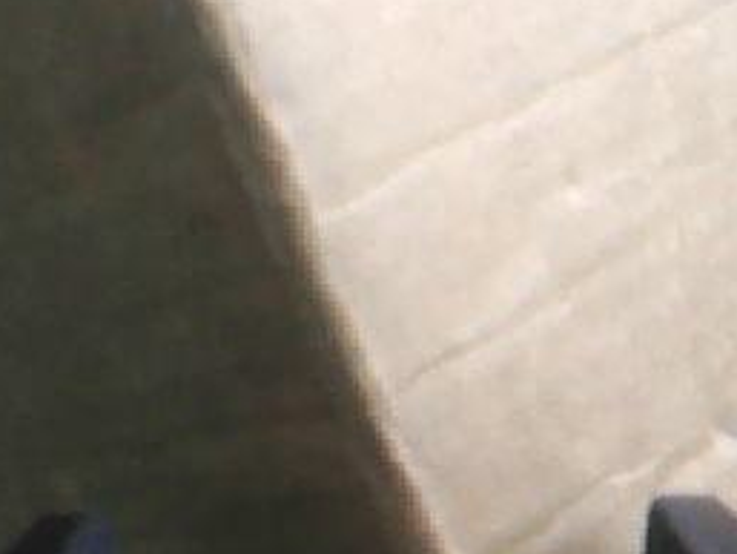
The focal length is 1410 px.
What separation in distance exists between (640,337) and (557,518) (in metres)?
0.025

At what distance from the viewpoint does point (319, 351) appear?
112 millimetres

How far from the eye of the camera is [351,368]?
11.2 centimetres

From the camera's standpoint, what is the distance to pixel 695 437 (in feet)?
0.476

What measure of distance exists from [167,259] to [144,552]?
30mm

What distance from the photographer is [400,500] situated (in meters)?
0.113

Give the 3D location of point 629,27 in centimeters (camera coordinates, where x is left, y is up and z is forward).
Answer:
(-2.9, 2.7, 15.5)

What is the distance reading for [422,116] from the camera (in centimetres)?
12.5

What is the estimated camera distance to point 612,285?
5.54 inches

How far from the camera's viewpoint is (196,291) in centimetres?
11.8

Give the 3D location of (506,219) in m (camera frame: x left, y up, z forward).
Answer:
(-0.013, 0.005, 0.130)

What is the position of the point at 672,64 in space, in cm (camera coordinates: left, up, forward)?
(-3.4, 2.4, 16.0)

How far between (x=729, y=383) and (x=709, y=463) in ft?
0.037

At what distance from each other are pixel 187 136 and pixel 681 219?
0.064 meters

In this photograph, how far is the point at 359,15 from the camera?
0.122 meters

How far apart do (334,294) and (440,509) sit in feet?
0.064

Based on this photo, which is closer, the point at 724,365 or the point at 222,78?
the point at 222,78

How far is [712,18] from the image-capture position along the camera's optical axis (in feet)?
0.561

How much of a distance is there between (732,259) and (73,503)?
0.077m
